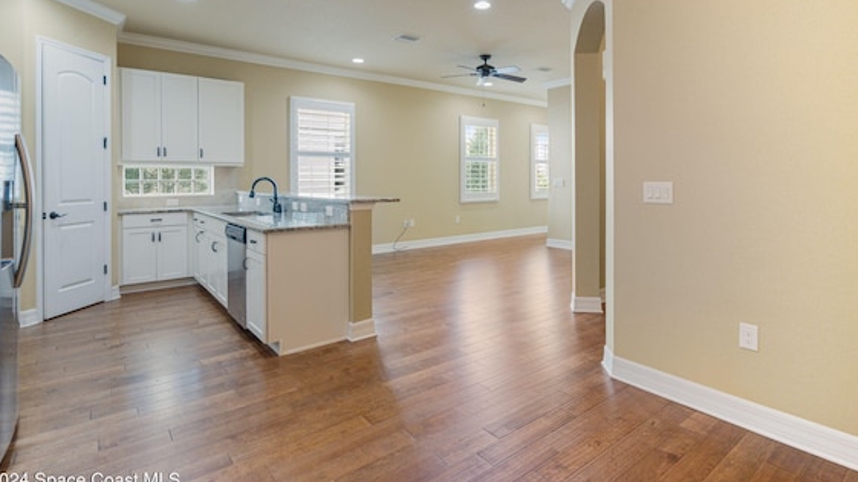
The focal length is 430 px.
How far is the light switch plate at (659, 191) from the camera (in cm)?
245.1
